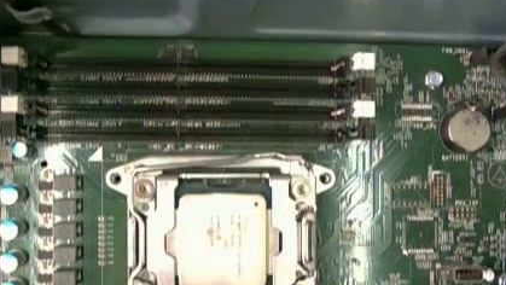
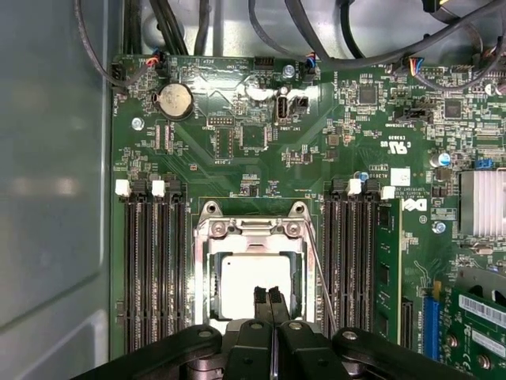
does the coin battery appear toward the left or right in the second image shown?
left
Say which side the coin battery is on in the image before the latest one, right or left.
right
